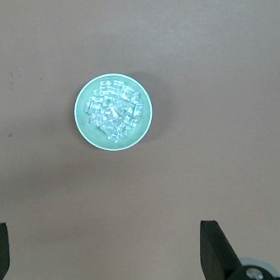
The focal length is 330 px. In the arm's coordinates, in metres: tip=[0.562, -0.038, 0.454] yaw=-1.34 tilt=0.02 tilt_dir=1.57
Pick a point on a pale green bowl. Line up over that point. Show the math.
Pale green bowl: at (80, 117)
Where the gripper would land: (122, 115)
Gap right in the image ≈ -0.073 m
Gap up in the image ≈ 0.000 m
Image right, in the arm's axes = (cos(yaw), sin(yaw)) = (cos(-1.34), sin(-1.34)) = (0.229, -0.973)
Image up, in the arm's axes = (-sin(yaw), cos(yaw)) = (0.973, 0.229)
Move = gap right × image right + gap up × image up = -0.073 × (0.229, -0.973) + 0.000 × (0.973, 0.229) = (-0.017, 0.071) m
Target = tip + move = (0.562, -0.038) + (-0.017, 0.071) = (0.545, 0.033) m
Length of the move = √((-0.017)² + 0.071²) = 0.073 m
Lined up before moving (within 0.02 m)? 0.073 ≥ 0.02, so no
